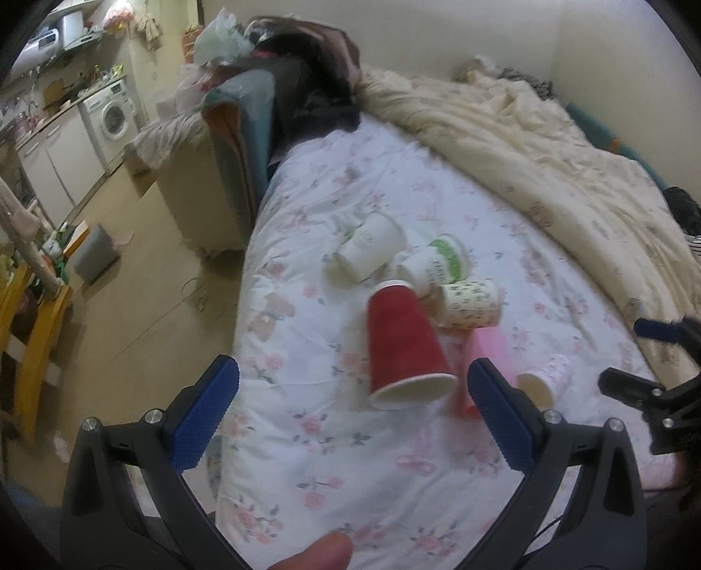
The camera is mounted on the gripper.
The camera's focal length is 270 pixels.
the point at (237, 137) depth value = 353 millimeters
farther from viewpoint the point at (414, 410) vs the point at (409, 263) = the point at (409, 263)
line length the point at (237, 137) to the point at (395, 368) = 392 millimeters
